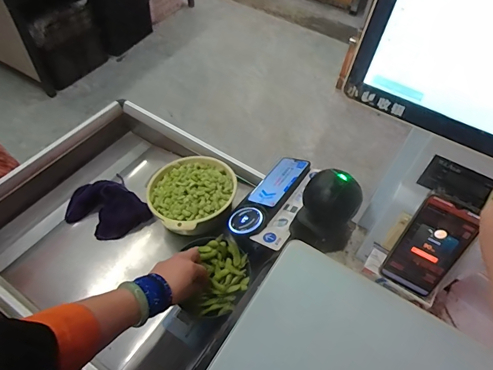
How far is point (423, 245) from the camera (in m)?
0.498
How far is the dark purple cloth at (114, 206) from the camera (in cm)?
87.7
